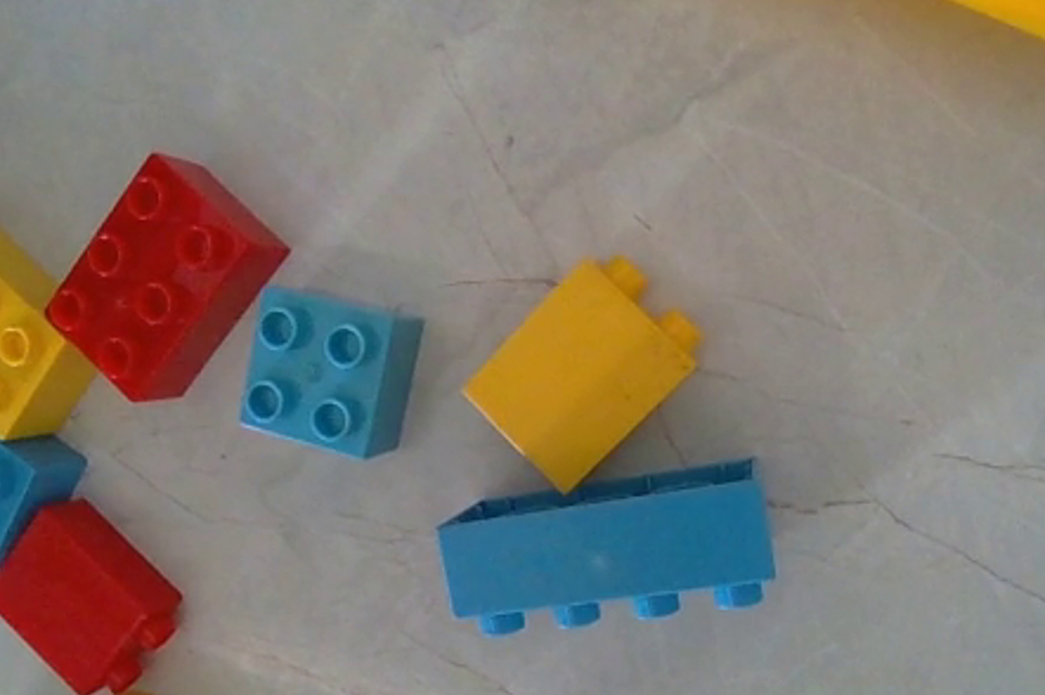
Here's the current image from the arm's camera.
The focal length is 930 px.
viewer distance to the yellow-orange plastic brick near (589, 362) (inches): 7
